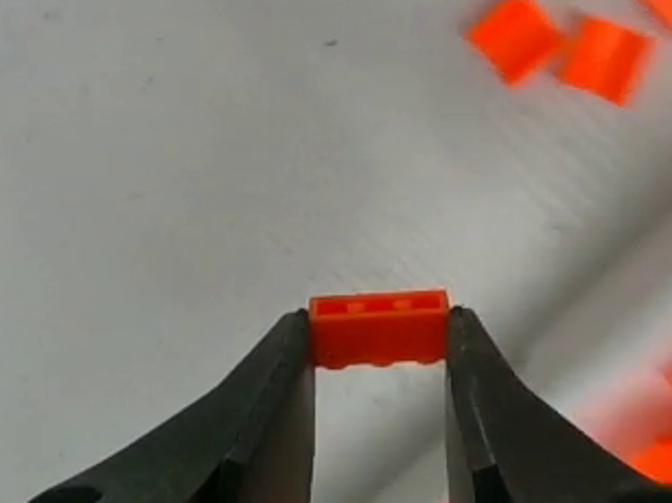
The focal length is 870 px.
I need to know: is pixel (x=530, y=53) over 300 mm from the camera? no
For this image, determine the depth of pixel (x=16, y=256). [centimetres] 23.6
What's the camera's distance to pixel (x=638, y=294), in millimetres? 191
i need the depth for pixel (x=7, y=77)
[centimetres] 21.9
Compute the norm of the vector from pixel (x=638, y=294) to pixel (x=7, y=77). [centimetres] 16.1
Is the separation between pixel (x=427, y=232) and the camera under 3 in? no
